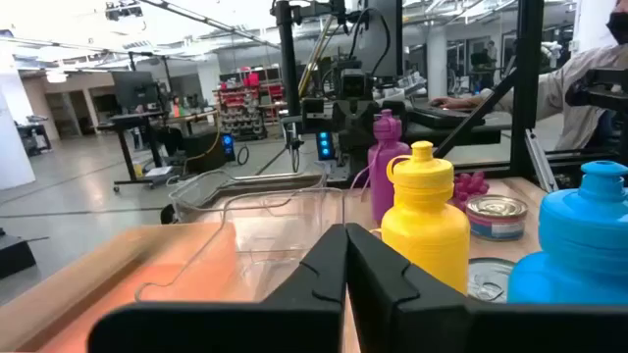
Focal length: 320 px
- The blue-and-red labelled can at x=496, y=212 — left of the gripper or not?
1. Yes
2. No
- 2
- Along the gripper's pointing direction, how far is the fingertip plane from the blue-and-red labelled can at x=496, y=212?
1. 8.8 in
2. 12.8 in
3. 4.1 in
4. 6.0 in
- 2
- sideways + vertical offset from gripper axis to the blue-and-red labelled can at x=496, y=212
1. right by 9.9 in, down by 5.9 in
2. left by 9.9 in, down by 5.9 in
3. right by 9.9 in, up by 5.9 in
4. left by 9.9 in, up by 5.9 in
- 1
